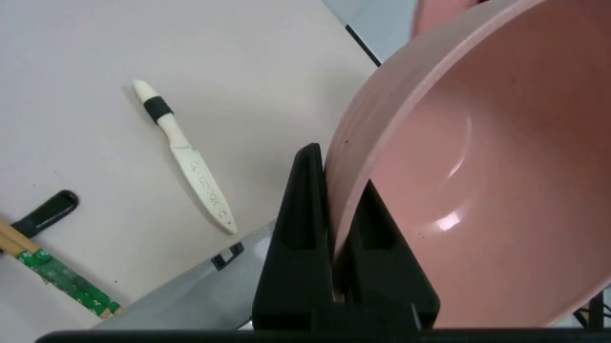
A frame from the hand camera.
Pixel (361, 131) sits 87 mm from the camera.
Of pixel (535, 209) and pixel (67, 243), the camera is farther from pixel (67, 243).
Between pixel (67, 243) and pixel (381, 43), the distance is 1270 mm.
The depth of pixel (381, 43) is 1251 mm.
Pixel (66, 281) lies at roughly 219 mm from the camera.
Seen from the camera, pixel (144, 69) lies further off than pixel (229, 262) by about 62 mm.
